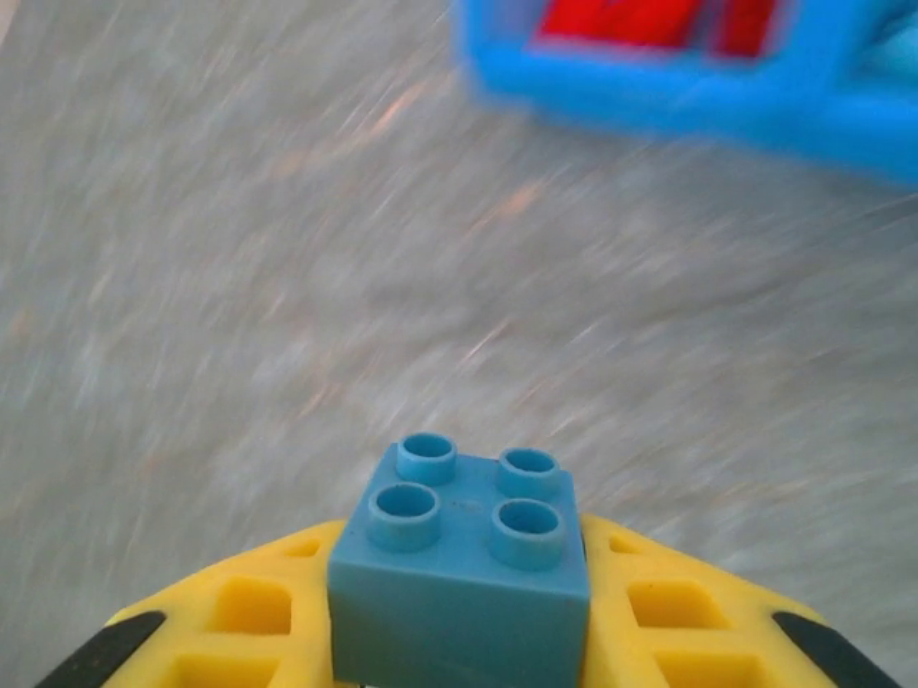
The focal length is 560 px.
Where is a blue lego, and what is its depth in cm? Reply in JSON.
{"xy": [461, 586], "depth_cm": 6.6}
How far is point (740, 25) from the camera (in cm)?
27.0
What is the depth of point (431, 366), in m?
0.295
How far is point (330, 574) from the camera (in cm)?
6.9
